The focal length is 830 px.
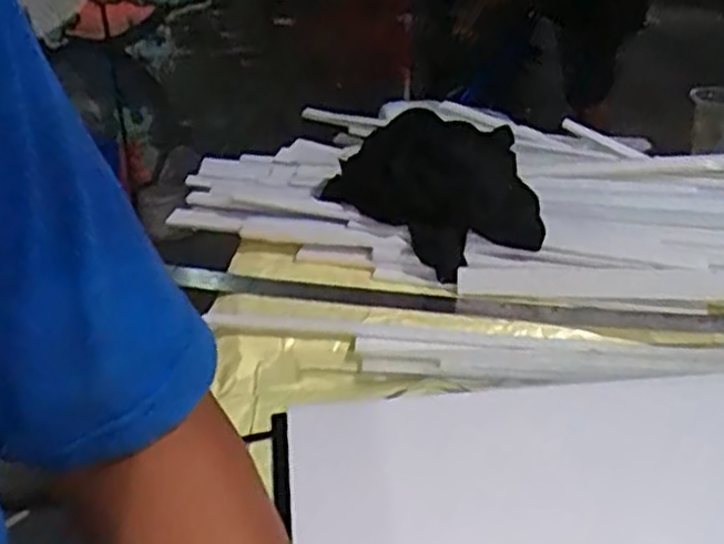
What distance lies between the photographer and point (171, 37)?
2767 millimetres

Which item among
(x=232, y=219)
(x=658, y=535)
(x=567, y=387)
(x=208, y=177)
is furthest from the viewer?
(x=208, y=177)

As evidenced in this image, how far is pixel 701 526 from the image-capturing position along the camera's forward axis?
21.21 inches

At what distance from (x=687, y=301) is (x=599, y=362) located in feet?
0.338

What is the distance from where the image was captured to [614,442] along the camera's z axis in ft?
1.946

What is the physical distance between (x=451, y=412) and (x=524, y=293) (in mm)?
171

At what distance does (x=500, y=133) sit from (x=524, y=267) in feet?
0.580

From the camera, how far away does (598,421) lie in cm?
61.1

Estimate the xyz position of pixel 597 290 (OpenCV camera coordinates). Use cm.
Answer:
(21.1, 1.7, 73.5)

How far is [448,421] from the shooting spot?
0.621 meters

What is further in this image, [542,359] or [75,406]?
[542,359]

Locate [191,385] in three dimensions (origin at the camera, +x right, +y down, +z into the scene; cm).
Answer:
(-7.0, 4.7, 34.6)

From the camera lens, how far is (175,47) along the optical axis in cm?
277.7

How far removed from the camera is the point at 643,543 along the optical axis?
1.784 feet

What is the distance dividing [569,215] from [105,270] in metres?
0.557

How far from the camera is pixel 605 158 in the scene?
0.887 m

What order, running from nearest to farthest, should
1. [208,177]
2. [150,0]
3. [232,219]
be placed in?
[232,219] < [208,177] < [150,0]

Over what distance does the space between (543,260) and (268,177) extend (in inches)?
13.06

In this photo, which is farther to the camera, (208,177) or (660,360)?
(208,177)

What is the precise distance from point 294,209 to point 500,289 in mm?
233

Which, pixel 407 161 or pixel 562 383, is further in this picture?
pixel 407 161

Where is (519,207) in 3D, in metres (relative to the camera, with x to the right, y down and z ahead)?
(0.148, -0.060, 0.775)

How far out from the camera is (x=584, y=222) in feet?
2.571
